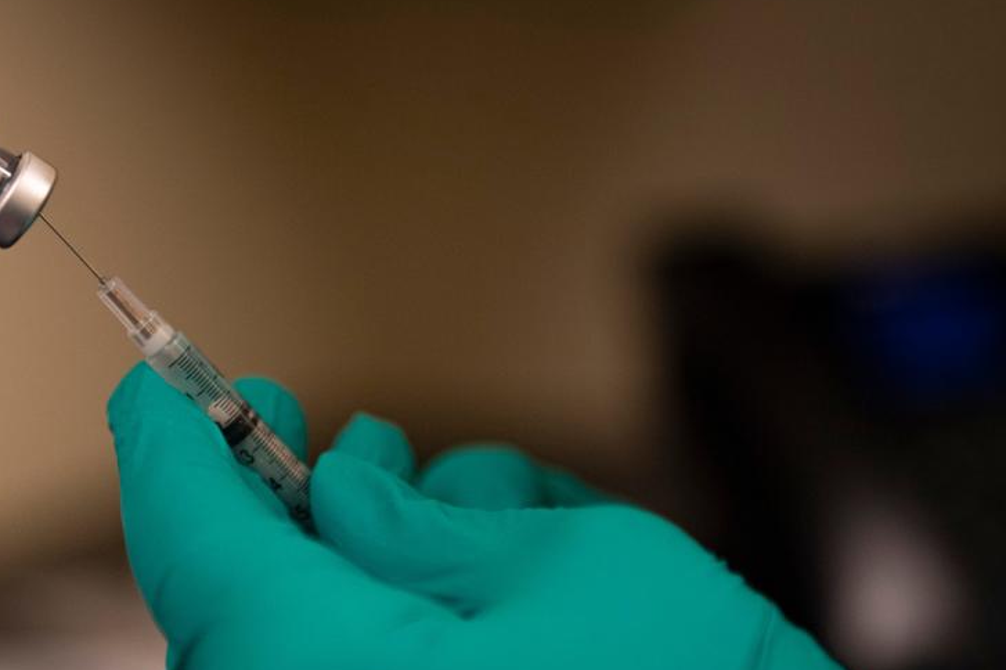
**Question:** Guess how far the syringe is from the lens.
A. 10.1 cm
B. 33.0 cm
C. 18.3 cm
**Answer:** C.

